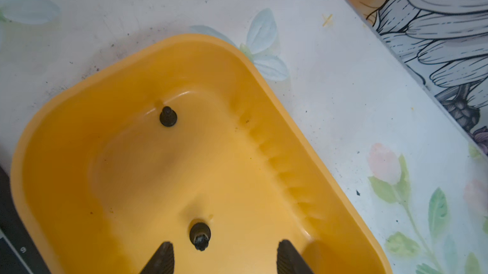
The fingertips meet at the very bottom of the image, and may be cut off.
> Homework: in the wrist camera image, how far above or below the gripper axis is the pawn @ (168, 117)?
1.3cm up
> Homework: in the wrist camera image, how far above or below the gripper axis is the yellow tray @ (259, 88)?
4.3cm up
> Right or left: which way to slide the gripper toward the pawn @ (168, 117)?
left
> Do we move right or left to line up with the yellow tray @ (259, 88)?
right
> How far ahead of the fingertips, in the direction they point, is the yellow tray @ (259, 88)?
~9.8cm
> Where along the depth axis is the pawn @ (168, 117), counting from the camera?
~19.4cm
